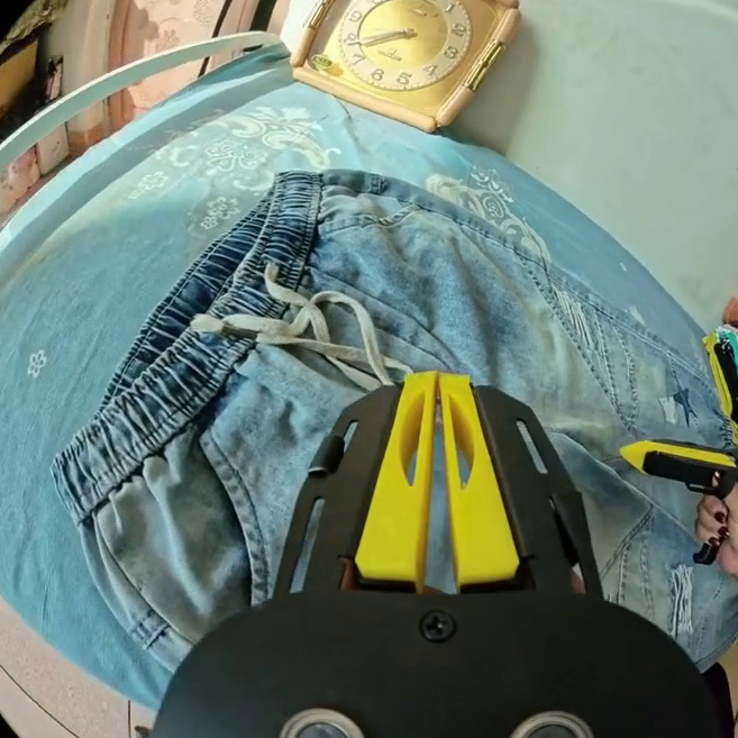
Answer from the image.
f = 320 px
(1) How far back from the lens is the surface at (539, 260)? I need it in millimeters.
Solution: roughly 481 millimeters
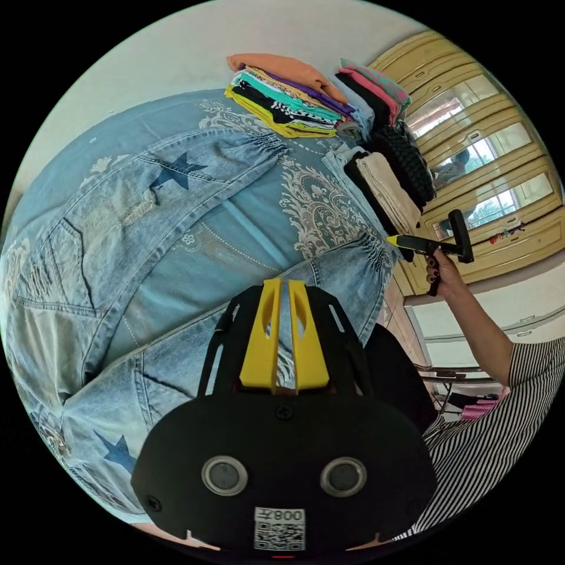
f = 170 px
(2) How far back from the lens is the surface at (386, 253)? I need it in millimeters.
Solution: roughly 493 millimeters
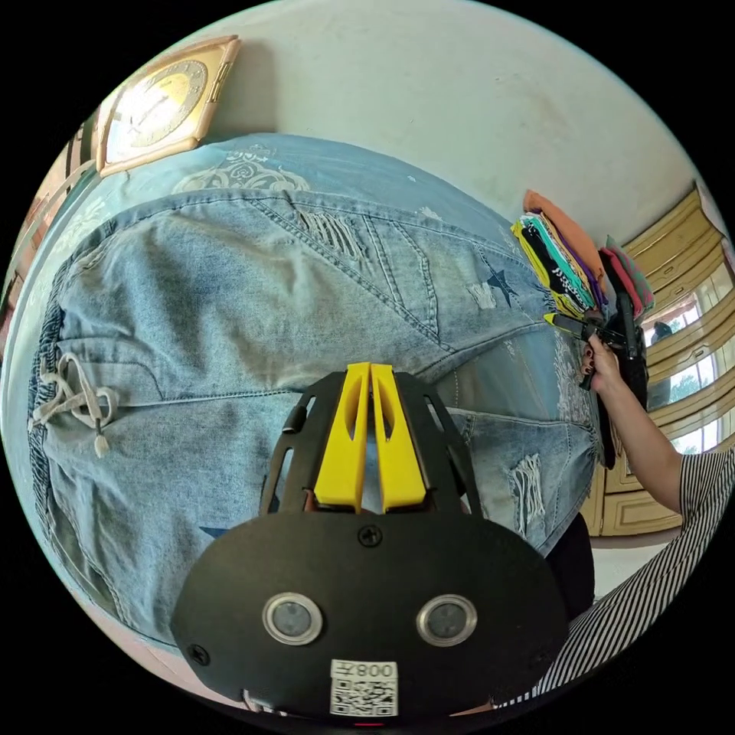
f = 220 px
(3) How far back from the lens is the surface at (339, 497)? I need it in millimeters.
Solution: roughly 62 millimeters
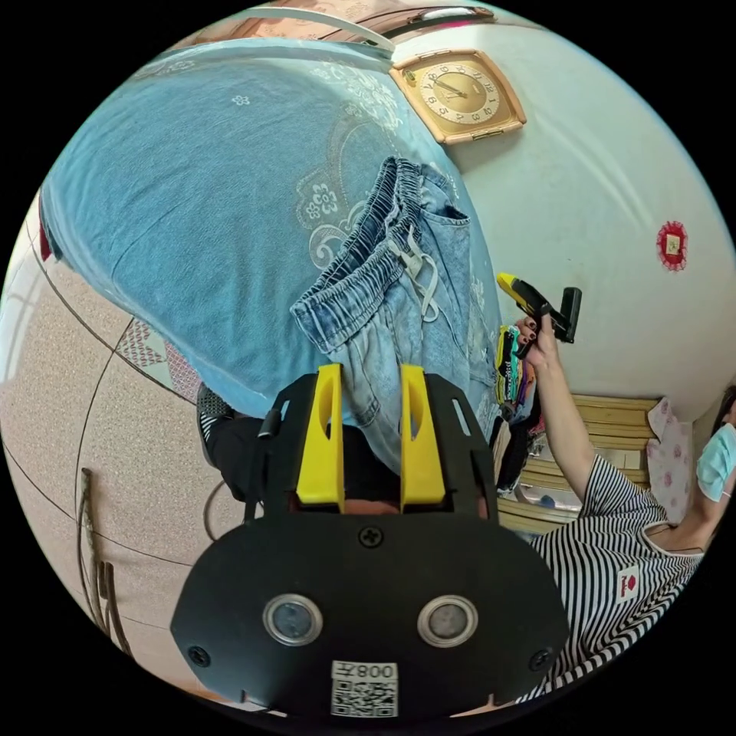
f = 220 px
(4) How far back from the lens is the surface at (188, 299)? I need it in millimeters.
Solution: roughly 140 millimeters
